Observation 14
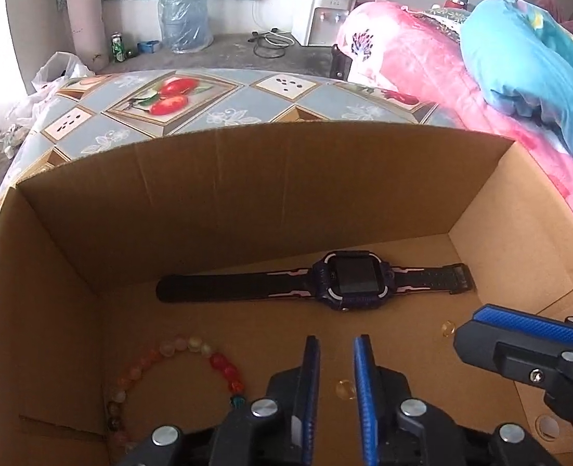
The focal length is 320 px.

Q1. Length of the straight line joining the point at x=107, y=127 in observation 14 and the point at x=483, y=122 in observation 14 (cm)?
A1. 46.4

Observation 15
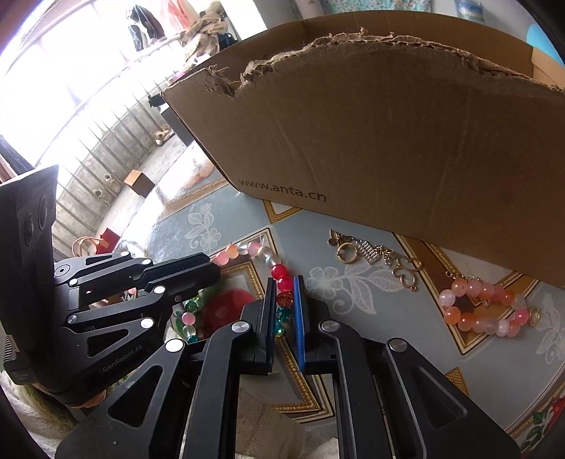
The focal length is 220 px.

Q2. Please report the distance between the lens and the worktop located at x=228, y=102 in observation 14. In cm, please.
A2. 33.6

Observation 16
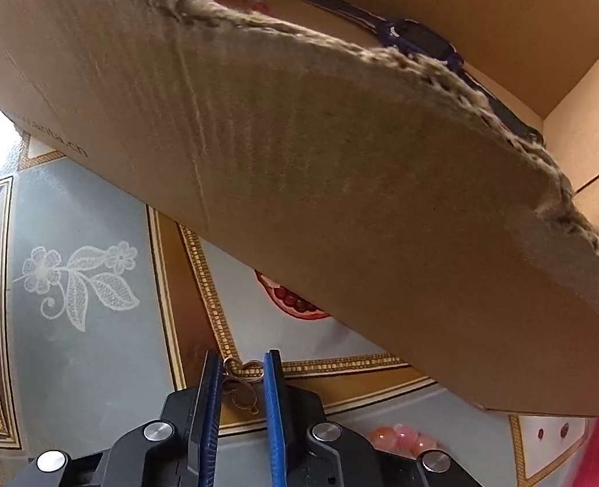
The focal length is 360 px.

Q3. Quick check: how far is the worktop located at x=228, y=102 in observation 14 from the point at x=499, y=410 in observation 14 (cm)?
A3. 38.4

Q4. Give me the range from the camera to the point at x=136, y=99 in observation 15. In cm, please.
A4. 152.4

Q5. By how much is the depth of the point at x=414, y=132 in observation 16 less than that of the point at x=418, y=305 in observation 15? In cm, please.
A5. 5.3

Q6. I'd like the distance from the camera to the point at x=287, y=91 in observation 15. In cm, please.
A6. 7.1

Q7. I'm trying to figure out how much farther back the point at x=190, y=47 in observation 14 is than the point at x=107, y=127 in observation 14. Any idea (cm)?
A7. 114.6

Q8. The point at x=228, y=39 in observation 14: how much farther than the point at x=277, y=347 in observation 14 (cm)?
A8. 138.8

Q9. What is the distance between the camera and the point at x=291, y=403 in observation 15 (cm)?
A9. 9.4

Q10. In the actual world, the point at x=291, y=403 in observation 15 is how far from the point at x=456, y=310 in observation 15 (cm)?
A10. 10.5

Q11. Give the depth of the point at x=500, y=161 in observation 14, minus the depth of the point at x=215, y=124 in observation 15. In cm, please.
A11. 6.9

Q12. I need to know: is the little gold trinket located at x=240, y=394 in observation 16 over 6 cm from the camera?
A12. yep

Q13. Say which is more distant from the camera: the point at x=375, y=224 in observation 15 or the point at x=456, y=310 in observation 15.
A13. point at x=375, y=224 in observation 15

